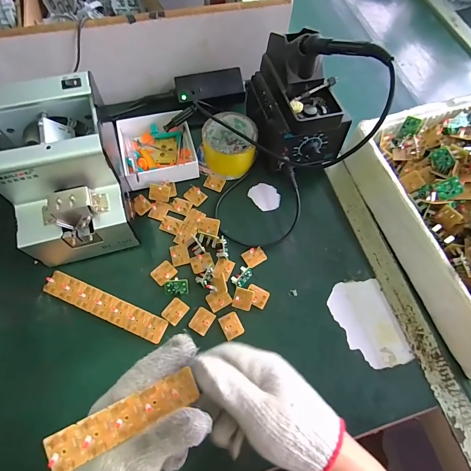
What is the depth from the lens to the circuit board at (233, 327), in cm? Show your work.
Opposite edges: (225, 314), (237, 337)
Physical size across the view ≈ 3.2 cm
Size in the image = √((237 − 225)² + (337 − 314)²) = 26 px
Focal length ≈ 300 px
Depth = focal length × physical size ÷ size in the image = 300 × 3.2 ÷ 26 = 36.9 cm
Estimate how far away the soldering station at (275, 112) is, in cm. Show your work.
Opposite edges: (304, 28), (304, 164)
Physical size across the view ≈ 20.2 cm
Size in the image = 164 − 28 = 136 px
Depth = focal length × physical size ÷ size in the image = 300 × 20.2 ÷ 136 = 44.6 cm
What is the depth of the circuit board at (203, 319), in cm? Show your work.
Opposite edges: (208, 310), (194, 331)
Physical size across the view ≈ 3.2 cm
Size in the image = √((208 − 194)² + (331 − 310)²) = 25 px
Depth = focal length × physical size ÷ size in the image = 300 × 3.2 ÷ 25 = 38.4 cm
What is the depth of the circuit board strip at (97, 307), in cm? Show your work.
Opposite edges: (46, 277), (164, 333)
Physical size across the view ≈ 16.6 cm
Size in the image = √((164 − 46)² + (333 − 277)²) = 131 px
Depth = focal length × physical size ÷ size in the image = 300 × 16.6 ÷ 131 = 38.0 cm
